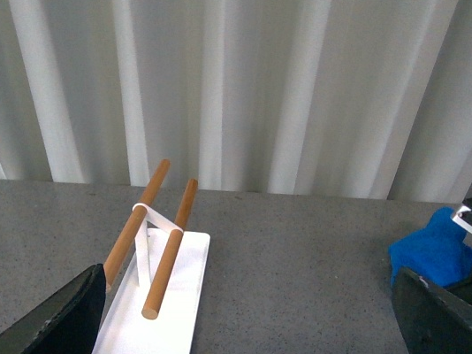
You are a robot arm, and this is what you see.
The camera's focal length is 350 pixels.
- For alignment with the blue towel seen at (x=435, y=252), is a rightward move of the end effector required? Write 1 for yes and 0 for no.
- 1
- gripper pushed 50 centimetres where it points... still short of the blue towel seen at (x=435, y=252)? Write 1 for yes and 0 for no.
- 0
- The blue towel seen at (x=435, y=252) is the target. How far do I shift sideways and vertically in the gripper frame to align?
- 26.3 centimetres to the right / 19.5 centimetres down
